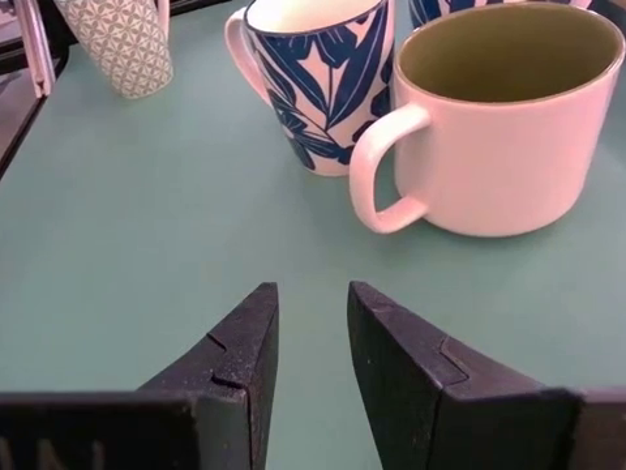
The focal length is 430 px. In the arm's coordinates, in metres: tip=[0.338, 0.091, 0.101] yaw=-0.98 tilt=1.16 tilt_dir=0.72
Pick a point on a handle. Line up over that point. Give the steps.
Handle: pixel (407, 119)
Where the gripper would land: (372, 444)
Offset right in the picture ≈ 0.040 m
Offset up in the picture ≈ 0.104 m
Picture right, in the arm's axes = (cos(yaw), sin(yaw)) = (cos(-0.98), sin(-0.98)) = (0.557, -0.830)
Picture up, in the arm's axes = (-sin(yaw), cos(yaw)) = (0.830, 0.557)
Move = offset right × picture right + offset up × picture up = 0.040 × (0.557, -0.830) + 0.104 × (0.830, 0.557) = (0.109, 0.025) m
Target = tip + move = (0.338, 0.091) + (0.109, 0.025) = (0.447, 0.116) m
Distance to move = √(0.109² + 0.025²) = 0.112 m
Lined up to begin with (within 0.02 m)? 0.112 ≥ 0.02, so no
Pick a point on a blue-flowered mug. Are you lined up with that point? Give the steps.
Blue-flowered mug: pixel (308, 50)
Where the gripper would land: (372, 444)
Offset right in the picture ≈ 0.002 m
Offset up in the picture ≈ 0.158 m
Picture right, in the arm's axes = (cos(yaw), sin(yaw)) = (cos(-0.98), sin(-0.98)) = (0.557, -0.830)
Picture up, in the arm's axes = (-sin(yaw), cos(yaw)) = (0.830, 0.557)
Move = offset right × picture right + offset up × picture up = 0.002 × (0.557, -0.830) + 0.158 × (0.830, 0.557) = (0.132, 0.086) m
Target = tip + move = (0.338, 0.091) + (0.132, 0.086) = (0.470, 0.177) m
Distance to move = √(0.132² + 0.086²) = 0.158 m
Lined up (within 0.02 m)? 0.158 ≥ 0.02, so no
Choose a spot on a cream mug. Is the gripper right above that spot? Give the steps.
Cream mug: pixel (506, 67)
Where the gripper would land: (372, 444)
Offset right in the picture ≈ 0.106 m
Offset up in the picture ≈ 0.169 m
Picture right, in the arm's axes = (cos(yaw), sin(yaw)) = (cos(-0.98), sin(-0.98)) = (0.557, -0.830)
Picture up, in the arm's axes = (-sin(yaw), cos(yaw)) = (0.830, 0.557)
Move = offset right × picture right + offset up × picture up = 0.106 × (0.557, -0.830) + 0.169 × (0.830, 0.557) = (0.199, 0.006) m
Target = tip + move = (0.338, 0.091) + (0.199, 0.006) = (0.537, 0.097) m
Distance to move = √(0.199² + 0.006²) = 0.199 m
Lined up (within 0.02 m)? 0.199 ≥ 0.02, so no
